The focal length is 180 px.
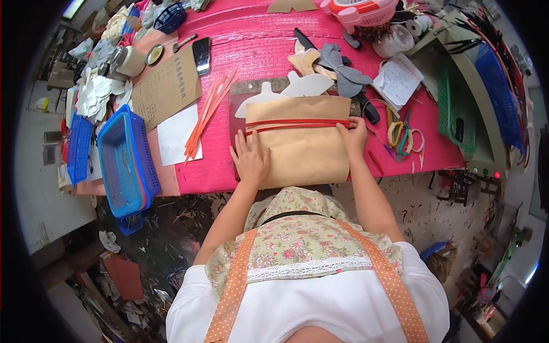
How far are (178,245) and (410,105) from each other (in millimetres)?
2126

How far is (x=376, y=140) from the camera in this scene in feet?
1.72

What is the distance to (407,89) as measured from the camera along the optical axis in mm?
444

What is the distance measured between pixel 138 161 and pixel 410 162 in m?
0.96

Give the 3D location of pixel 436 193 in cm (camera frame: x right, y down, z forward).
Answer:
(152.2, 24.4, 125.0)

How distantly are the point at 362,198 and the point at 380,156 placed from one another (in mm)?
244

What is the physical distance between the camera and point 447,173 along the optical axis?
1.23 meters

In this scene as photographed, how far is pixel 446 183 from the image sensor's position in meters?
1.23

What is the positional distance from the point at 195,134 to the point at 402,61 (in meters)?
0.80

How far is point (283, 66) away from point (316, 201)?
43.1cm

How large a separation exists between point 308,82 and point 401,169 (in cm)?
44.2

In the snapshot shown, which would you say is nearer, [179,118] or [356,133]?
[356,133]

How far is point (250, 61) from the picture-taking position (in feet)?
1.63

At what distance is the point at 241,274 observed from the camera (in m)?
0.18

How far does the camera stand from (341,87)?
465 mm

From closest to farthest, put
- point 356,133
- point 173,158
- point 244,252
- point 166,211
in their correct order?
point 244,252 → point 356,133 → point 173,158 → point 166,211

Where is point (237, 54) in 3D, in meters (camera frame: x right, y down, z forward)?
(-0.160, -0.394, 0.495)

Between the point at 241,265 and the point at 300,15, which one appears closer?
the point at 241,265

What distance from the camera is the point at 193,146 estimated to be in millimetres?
532

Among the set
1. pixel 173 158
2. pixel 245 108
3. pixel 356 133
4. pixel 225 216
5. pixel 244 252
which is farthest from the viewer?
pixel 173 158

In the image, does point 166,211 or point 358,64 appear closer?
point 358,64

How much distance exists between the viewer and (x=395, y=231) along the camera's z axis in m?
0.30

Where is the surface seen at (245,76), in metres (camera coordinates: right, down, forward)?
(-0.125, -0.299, 0.503)
